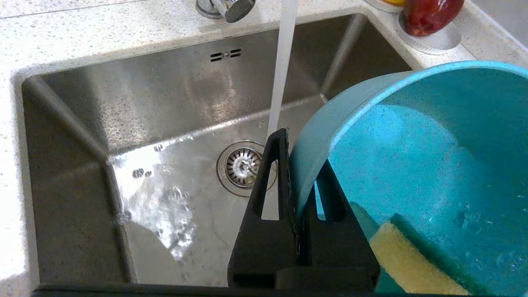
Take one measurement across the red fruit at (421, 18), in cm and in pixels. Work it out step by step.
Physical span ≈ 7.0 cm
Opposite edges: (403, 18), (453, 18)
Span in the image = 453 - 403 = 50 px
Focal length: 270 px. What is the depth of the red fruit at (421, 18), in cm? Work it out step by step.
Distance from the camera = focal length · physical span / span in the image = 270 · 7.0 / 50 = 37.8 cm
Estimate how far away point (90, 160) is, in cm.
40.9
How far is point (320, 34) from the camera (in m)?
0.450
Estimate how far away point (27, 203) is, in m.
0.235
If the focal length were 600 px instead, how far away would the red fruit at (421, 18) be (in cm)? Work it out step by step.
Distance from the camera = focal length · physical span / span in the image = 600 · 7.0 / 50 = 84.0 cm
